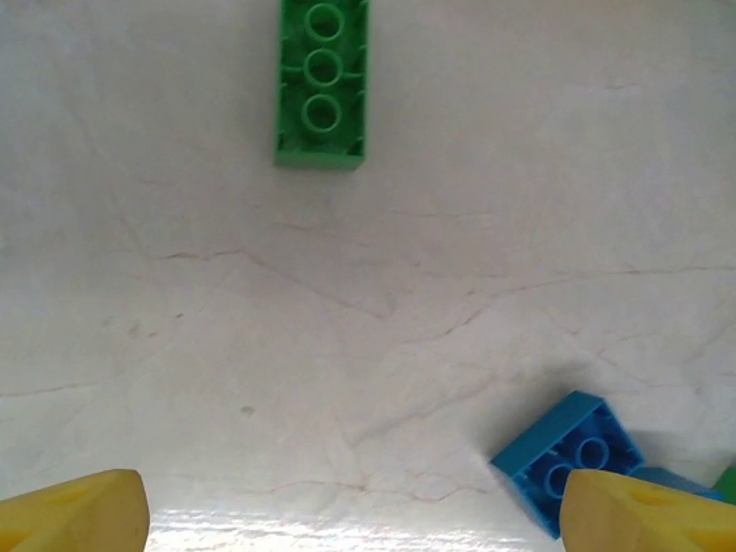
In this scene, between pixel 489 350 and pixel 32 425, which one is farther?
pixel 489 350

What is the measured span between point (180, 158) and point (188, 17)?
0.053 metres

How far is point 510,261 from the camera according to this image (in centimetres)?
22.4

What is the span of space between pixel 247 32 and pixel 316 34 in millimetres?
34

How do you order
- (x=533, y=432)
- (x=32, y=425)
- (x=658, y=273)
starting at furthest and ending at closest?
(x=658, y=273)
(x=533, y=432)
(x=32, y=425)

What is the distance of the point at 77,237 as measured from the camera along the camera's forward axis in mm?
189

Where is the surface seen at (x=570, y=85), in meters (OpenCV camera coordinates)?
(0.086, -0.081, 0.232)

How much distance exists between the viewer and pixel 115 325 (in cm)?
19.0

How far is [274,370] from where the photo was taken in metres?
0.201

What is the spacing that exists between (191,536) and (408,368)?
10.3 centimetres

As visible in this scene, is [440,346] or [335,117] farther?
[440,346]

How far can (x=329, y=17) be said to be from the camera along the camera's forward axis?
19.1 centimetres

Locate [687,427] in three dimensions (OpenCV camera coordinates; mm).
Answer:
(143, 68, 239)

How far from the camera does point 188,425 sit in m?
0.194

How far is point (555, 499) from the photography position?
0.204 meters

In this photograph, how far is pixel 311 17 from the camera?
0.621ft

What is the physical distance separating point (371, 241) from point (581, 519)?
14.0 centimetres

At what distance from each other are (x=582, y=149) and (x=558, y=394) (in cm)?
10.5

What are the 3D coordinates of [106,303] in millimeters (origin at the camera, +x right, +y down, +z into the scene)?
(-94, 10, 190)

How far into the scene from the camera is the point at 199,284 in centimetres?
19.7

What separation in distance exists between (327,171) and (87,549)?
0.160 meters

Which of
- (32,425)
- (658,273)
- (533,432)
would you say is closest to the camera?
(32,425)

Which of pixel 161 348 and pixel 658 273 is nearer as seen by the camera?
pixel 161 348
